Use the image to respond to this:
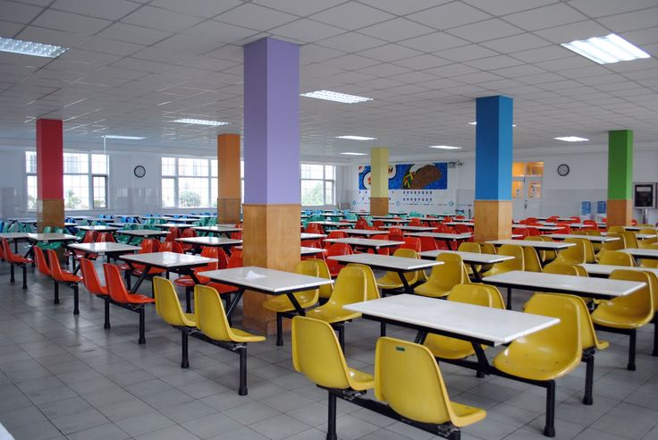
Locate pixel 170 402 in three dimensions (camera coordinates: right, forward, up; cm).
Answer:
(-94, 310, -109)

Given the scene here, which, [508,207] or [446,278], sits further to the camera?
[508,207]

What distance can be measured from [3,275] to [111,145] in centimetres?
637

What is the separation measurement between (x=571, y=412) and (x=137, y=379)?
2.71m

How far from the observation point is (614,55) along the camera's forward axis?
491 cm

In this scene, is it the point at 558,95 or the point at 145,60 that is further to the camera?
the point at 558,95

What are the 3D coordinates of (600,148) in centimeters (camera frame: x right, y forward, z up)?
(687, 1320, 182)

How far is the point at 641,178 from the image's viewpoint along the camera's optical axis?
1317 cm

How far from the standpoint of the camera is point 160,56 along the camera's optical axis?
5.06 meters

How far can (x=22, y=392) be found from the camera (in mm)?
3260

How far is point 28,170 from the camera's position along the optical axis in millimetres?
13375

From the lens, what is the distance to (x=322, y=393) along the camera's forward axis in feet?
10.6

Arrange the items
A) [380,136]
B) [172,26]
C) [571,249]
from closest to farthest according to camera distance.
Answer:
[172,26] → [571,249] → [380,136]

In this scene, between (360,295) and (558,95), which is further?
(558,95)

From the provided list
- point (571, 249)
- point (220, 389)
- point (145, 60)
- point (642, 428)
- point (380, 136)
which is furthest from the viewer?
point (380, 136)

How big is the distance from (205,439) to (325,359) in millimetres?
848

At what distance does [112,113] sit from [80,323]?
458 cm

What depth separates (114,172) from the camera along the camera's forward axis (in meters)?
14.7

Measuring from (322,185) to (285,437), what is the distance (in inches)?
695

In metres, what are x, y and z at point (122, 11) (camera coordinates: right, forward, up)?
(-1.52, 3.83, 1.53)

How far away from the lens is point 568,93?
664 cm

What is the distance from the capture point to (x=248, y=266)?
480cm

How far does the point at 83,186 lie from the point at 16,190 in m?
1.74
